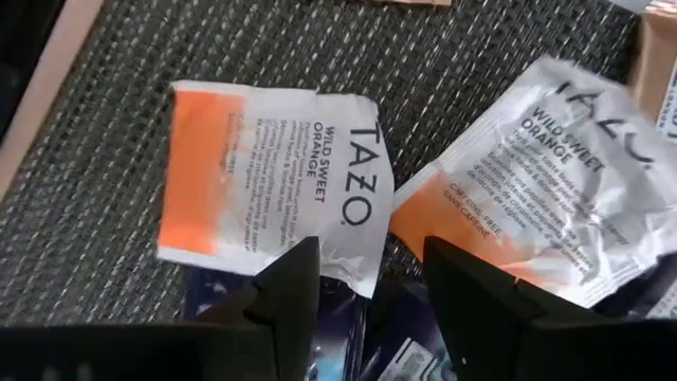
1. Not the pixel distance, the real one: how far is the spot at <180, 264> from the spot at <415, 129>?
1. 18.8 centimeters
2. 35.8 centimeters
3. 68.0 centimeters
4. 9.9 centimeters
4
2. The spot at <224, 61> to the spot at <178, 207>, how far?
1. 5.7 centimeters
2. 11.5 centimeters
1
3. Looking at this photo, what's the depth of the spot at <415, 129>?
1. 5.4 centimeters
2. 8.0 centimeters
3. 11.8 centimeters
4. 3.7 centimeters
3
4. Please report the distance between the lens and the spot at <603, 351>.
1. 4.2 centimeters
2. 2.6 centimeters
1
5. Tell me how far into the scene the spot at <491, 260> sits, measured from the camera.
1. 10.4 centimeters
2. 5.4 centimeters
1
